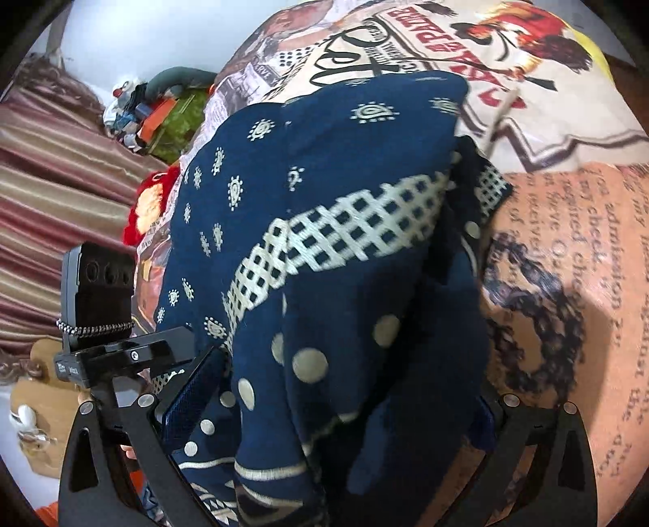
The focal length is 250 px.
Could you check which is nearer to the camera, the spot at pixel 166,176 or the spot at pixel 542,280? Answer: spot at pixel 542,280
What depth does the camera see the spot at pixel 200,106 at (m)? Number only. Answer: 1.102
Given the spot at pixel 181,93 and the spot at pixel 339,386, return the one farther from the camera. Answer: spot at pixel 181,93
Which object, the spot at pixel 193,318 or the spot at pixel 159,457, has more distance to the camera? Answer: spot at pixel 193,318
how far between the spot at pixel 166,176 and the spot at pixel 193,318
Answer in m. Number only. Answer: 0.552
